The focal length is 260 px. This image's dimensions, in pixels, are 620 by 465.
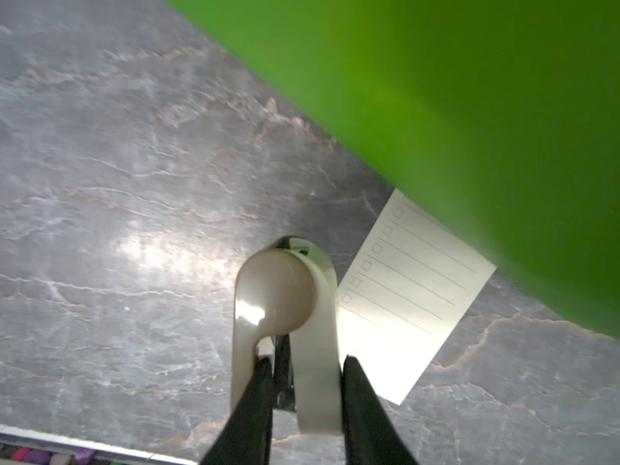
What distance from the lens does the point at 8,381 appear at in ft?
0.466

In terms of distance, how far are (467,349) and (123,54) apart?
22.2cm

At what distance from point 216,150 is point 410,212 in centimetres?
9.9

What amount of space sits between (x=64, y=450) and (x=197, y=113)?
0.677 feet

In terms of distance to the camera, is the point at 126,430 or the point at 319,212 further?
the point at 126,430

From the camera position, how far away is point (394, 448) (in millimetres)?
53

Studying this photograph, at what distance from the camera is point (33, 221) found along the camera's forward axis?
0.123 meters

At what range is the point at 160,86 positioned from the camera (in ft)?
0.369

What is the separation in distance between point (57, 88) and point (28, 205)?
5.3 cm

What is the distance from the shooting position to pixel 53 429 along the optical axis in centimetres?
15.1

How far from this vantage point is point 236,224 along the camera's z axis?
0.129 metres

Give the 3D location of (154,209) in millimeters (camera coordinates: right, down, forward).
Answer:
(-75, -11, 125)

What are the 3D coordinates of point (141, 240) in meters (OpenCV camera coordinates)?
(-0.084, 0.003, 0.128)

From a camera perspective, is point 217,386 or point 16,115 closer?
point 16,115

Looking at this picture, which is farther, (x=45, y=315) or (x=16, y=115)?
(x=45, y=315)

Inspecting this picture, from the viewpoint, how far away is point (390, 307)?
0.475 feet

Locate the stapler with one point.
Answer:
(281, 290)

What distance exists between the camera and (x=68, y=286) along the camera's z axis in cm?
13.1
